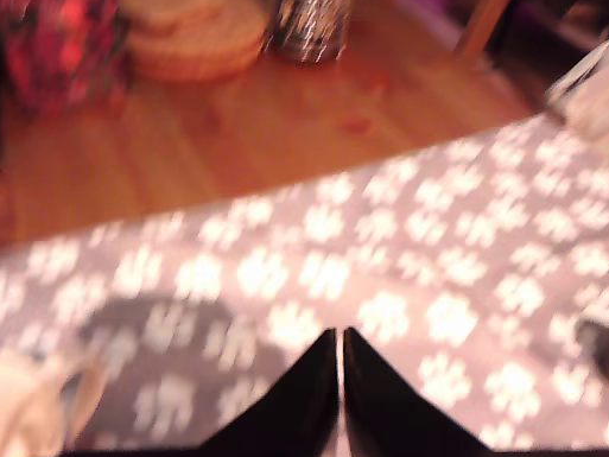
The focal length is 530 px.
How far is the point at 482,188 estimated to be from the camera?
1.526 feet

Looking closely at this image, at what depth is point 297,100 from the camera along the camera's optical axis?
1.769 feet

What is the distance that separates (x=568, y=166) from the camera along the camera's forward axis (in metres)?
0.499

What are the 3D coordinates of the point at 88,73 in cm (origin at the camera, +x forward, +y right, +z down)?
(47.4, -18.8, -13.6)

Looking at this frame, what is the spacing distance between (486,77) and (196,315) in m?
0.447

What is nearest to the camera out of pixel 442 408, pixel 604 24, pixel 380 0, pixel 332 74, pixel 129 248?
pixel 442 408

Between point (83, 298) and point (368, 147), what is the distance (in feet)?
0.904

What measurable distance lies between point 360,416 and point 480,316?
0.938ft

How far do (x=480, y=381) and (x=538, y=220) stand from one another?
0.572ft

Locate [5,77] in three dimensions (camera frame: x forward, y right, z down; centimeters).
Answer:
(50.0, -27.4, -13.9)

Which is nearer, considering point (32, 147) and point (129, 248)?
point (129, 248)

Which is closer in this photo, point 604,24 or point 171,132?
point 171,132

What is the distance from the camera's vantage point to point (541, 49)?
2276mm

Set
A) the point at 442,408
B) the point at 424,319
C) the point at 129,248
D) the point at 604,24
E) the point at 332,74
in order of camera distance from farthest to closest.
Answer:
the point at 604,24 > the point at 332,74 > the point at 129,248 > the point at 424,319 > the point at 442,408

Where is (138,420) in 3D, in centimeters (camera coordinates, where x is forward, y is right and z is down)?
(29.3, -8.9, 10.4)

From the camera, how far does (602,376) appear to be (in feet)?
1.121

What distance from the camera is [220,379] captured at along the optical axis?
31.4 centimetres

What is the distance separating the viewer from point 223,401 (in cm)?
30.4

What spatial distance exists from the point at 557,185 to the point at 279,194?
251mm

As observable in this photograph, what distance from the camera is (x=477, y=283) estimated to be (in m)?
0.387

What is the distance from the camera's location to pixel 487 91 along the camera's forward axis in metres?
0.588

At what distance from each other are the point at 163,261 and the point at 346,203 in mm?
151

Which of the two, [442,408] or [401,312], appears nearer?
[442,408]
